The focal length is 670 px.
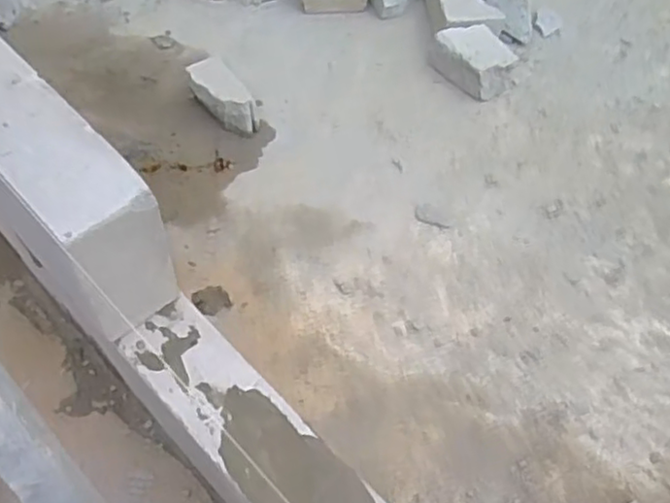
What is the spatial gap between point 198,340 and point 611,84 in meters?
0.960

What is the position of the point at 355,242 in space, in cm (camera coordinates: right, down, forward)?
(3.4, -1.5, 108.1)

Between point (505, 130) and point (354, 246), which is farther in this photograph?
point (505, 130)

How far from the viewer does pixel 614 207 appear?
3.727 feet

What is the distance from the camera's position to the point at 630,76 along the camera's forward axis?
1.298 meters

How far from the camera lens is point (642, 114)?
125.0 cm

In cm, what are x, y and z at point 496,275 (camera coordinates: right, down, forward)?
(25.7, 3.8, 106.3)

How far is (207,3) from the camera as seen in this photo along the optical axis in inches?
52.81

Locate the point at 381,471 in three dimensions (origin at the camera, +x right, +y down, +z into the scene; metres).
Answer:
(0.062, 0.295, 0.897)

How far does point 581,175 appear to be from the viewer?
3.859 feet

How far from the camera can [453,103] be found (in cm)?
124.9

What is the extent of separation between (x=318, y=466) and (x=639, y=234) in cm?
71.2

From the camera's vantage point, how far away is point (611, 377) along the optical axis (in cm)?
97.9

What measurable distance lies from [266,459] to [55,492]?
0.245 m

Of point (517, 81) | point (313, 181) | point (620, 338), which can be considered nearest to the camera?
point (620, 338)

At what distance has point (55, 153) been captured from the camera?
2.128ft

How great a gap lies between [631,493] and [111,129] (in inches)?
39.45

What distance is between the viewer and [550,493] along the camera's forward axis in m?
0.882

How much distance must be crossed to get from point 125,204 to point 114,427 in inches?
16.05

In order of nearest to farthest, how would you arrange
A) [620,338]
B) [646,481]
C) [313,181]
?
[646,481] < [620,338] < [313,181]

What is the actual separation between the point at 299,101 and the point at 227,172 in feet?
0.674

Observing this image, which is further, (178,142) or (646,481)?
(178,142)

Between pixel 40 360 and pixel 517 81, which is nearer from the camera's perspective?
pixel 40 360
